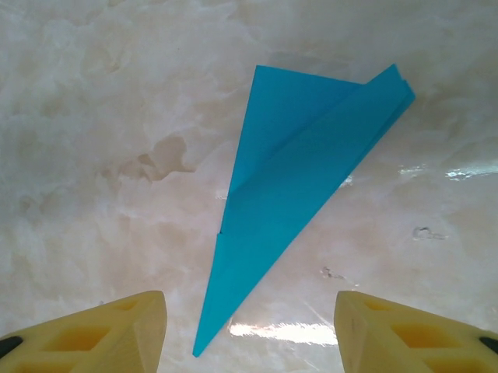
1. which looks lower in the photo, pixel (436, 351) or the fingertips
Pixel (436, 351).
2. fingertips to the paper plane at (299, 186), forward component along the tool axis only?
9.0 cm.
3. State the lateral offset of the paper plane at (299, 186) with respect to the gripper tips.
2.9 cm right.
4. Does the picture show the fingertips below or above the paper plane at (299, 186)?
Below.
